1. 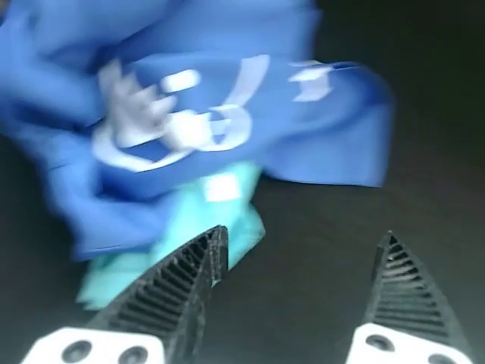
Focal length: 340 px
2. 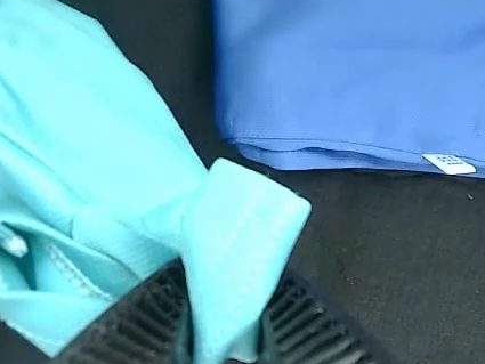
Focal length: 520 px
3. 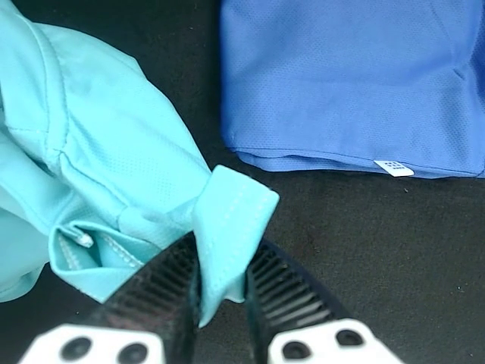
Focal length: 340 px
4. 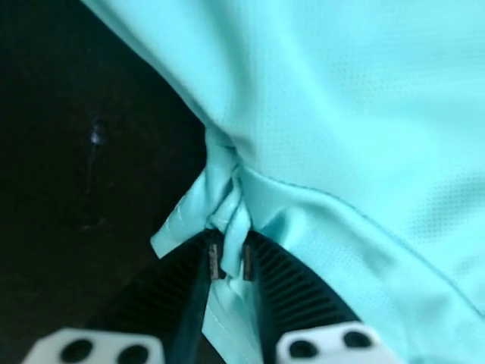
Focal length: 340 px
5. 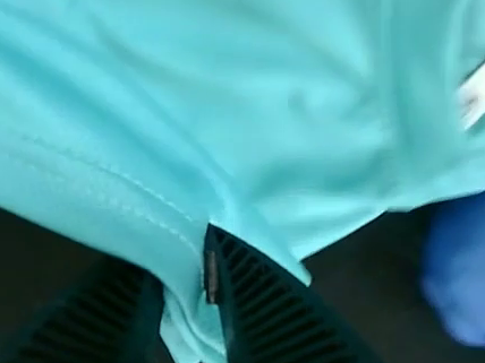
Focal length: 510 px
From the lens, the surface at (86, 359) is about 85 mm away.
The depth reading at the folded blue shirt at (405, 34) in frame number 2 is 223 mm.
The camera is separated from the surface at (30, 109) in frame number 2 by 125 mm.
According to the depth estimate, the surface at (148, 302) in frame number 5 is 102 mm from the camera.
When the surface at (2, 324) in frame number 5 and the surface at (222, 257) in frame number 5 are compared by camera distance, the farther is the surface at (2, 324) in frame number 5.
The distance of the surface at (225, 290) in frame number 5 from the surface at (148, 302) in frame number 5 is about 16 mm.
